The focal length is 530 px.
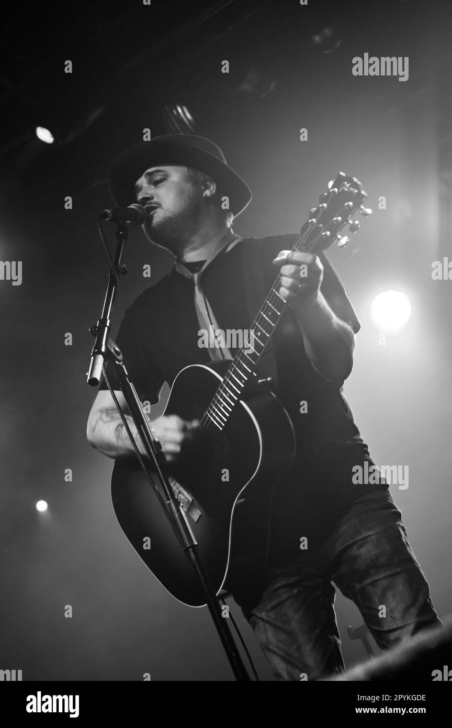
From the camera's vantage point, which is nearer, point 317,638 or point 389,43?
point 317,638

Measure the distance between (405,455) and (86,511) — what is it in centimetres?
141

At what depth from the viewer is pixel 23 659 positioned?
7.34ft

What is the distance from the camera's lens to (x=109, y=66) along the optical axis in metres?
2.24

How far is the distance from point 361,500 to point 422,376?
31.0 inches

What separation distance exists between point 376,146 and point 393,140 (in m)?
0.09

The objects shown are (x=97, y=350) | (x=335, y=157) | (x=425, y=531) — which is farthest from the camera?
(x=335, y=157)

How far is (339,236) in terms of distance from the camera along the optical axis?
1.75m

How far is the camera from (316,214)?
1.79 meters

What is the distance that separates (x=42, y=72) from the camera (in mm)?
2312

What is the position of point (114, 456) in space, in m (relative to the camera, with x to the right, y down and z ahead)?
(-0.46, 0.38, 2.18)

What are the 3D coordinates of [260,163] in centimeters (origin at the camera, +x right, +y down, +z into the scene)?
(16, -95, 250)

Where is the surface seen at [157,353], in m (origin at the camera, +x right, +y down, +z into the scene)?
(-0.28, -0.04, 2.18)

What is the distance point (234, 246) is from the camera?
2221mm

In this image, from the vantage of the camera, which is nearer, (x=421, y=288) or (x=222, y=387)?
(x=222, y=387)

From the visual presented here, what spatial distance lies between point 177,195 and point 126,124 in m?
0.42

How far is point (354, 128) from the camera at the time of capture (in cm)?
249

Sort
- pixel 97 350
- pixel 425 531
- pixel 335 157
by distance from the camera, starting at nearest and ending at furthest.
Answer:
pixel 97 350
pixel 425 531
pixel 335 157

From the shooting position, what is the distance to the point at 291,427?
187 cm

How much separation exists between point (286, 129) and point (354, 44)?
0.45m

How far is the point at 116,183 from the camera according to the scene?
7.83ft

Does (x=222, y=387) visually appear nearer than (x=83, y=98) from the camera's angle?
Yes

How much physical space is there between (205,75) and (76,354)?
1.37 meters
